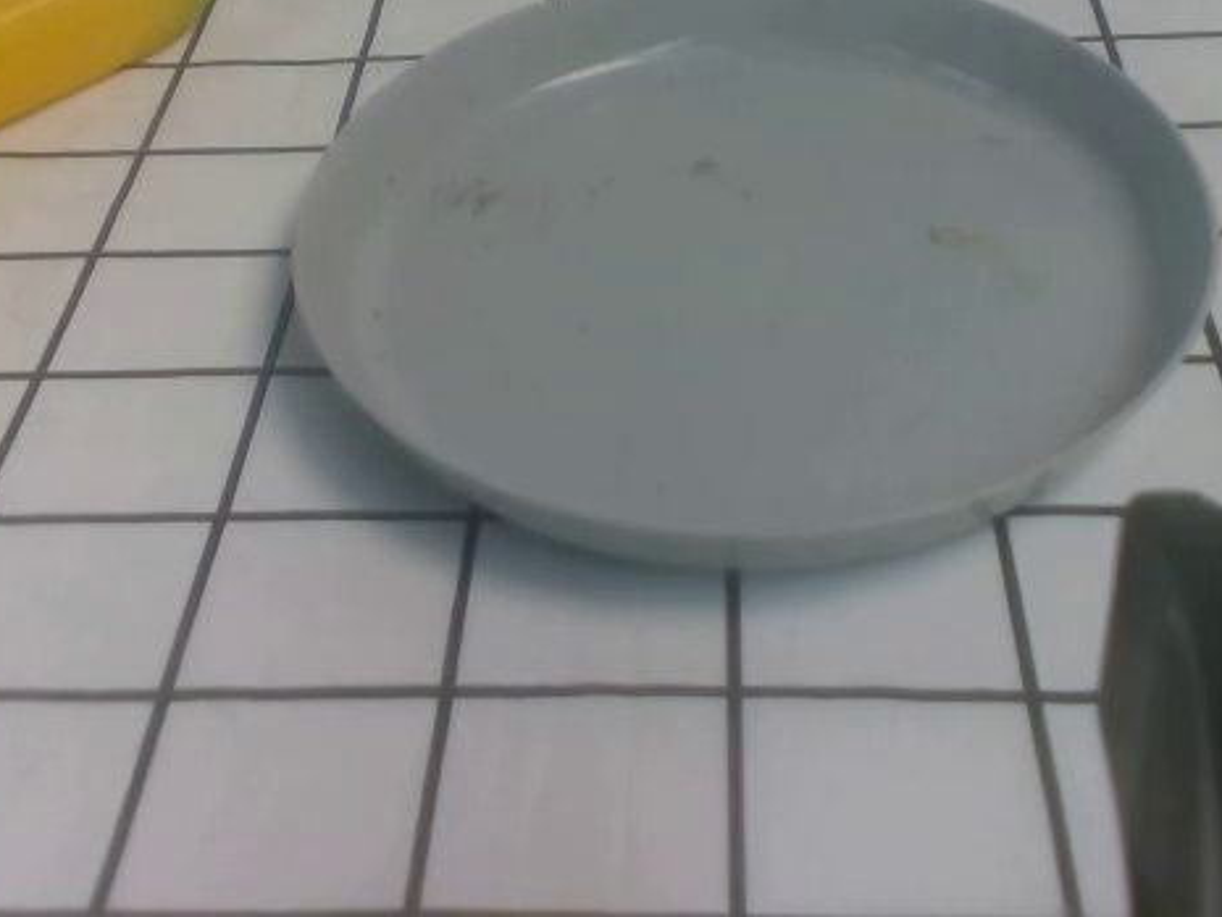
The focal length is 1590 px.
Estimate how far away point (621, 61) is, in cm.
40.2
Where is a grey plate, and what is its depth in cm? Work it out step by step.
Pixel: (721, 266)
Edge pixels: (295, 269), (1212, 269)
Span in the image = 1212 − 295 = 917 px
Physical span ≈ 18.3 cm
Depth = focal length × physical span / span in the image = 1590 × 18.3 / 917 = 31.7 cm
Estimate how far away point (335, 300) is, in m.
0.331
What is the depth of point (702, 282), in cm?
34.0
